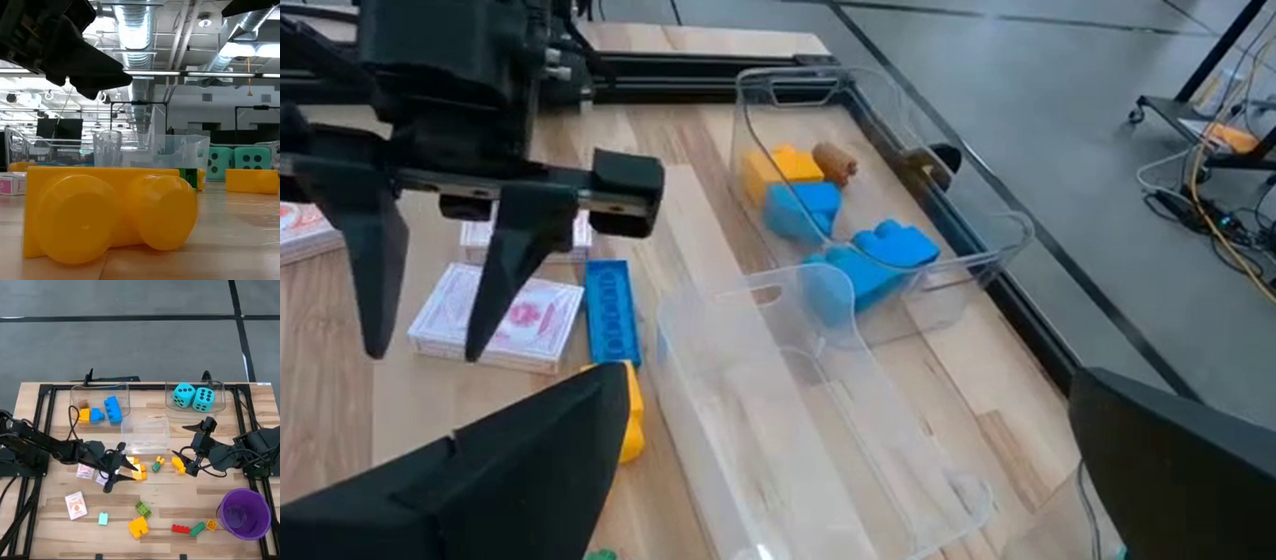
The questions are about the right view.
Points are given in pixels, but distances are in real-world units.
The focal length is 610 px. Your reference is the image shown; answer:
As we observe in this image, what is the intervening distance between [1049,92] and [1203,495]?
11.710ft

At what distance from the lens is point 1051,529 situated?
41.7cm

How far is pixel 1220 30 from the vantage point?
447.2 centimetres

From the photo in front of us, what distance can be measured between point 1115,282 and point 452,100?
7.737ft

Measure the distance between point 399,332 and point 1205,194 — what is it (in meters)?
3.336

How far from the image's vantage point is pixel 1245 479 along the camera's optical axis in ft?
0.226

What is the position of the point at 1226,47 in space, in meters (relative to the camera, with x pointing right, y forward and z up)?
(2.279, 3.028, 1.182)

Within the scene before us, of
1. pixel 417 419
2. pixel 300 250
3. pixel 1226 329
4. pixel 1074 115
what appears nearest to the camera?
pixel 417 419

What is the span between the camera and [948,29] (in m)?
3.497

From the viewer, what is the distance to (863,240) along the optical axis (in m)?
0.537

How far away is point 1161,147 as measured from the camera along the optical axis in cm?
307.8

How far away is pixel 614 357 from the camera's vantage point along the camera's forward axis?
418 mm

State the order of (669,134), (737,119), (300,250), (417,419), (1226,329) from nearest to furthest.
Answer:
(417,419)
(300,250)
(737,119)
(669,134)
(1226,329)

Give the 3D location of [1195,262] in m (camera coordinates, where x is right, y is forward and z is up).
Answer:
(1.681, 2.406, 0.068)

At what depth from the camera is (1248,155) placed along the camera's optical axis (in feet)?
9.409

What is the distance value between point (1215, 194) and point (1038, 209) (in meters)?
1.136

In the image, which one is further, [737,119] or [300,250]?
[737,119]

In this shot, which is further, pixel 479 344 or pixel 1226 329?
pixel 1226 329

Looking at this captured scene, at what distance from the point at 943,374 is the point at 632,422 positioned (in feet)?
0.834

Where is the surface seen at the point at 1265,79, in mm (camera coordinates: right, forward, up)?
(2762, 3365, 1136)

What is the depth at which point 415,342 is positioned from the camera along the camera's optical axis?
390 mm

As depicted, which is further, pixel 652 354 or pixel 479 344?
pixel 652 354

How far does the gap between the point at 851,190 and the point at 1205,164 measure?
300.1 centimetres
